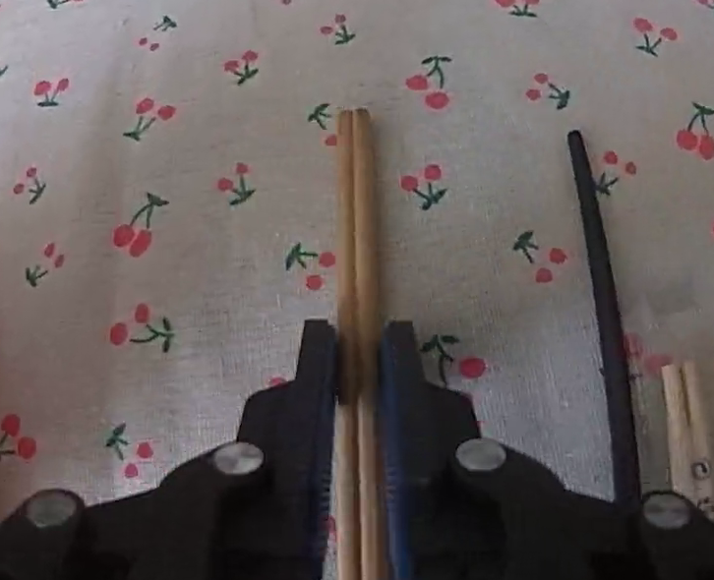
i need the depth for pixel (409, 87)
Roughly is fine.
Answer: The z-distance from the camera to pixel (409, 87) is 155 mm.
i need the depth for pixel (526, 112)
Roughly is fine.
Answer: The z-distance from the camera to pixel (526, 112) is 148 mm.
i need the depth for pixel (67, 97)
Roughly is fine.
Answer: The z-distance from the camera to pixel (67, 97) is 167 mm.
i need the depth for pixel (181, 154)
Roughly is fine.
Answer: The z-distance from the camera to pixel (181, 154) is 155 mm.
